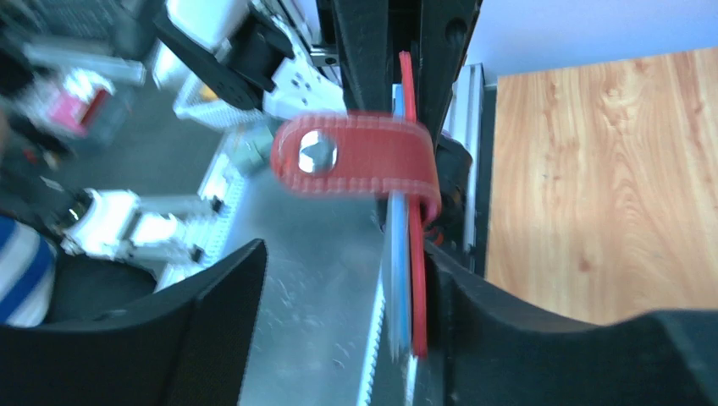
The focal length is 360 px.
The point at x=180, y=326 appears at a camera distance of 7.7 centimeters.
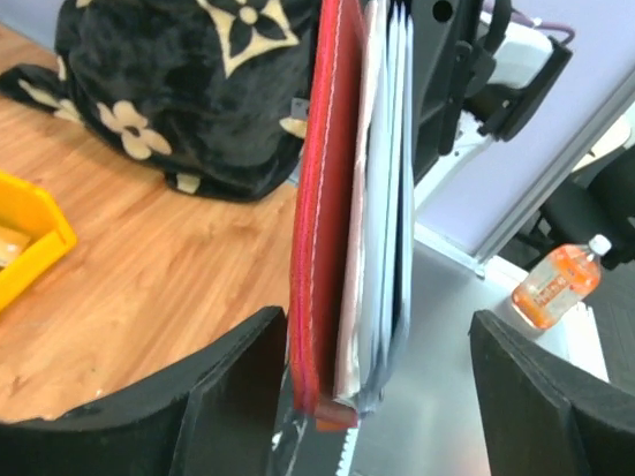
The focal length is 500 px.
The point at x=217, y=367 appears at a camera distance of 9.5 centimeters.
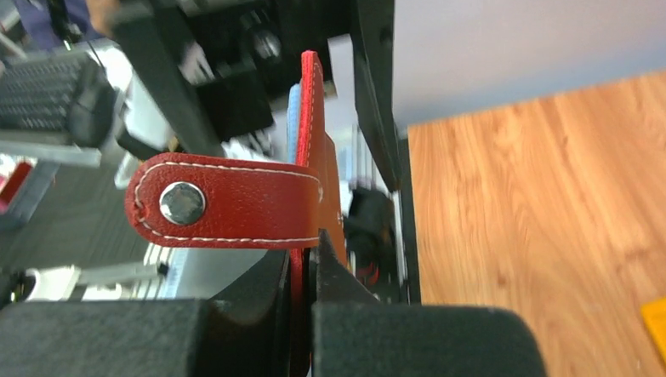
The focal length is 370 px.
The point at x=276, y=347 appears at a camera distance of 6.3 centimeters.
